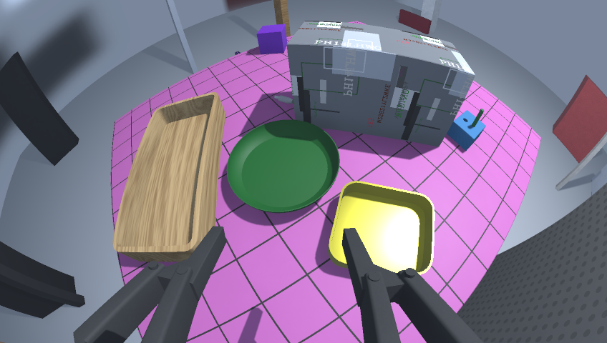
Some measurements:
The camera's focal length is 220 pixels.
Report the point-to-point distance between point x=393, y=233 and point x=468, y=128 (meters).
Roughly 0.223 m.
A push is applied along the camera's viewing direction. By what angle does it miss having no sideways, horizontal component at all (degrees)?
Roughly 34°.
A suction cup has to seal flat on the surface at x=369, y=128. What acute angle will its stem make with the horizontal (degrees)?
Roughly 0°.
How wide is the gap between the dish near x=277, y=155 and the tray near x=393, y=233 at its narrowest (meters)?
Roughly 0.012 m.
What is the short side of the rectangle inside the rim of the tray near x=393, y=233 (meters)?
Roughly 0.092 m.
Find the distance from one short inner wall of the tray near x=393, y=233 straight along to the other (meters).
Roughly 0.109 m.
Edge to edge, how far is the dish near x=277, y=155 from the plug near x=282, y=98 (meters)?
Roughly 0.068 m.
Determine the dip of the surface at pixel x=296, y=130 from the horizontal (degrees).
Roughly 46°.
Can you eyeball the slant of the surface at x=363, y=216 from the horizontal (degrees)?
Roughly 0°.
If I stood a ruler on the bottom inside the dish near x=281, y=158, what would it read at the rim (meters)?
Roughly 0.019 m.
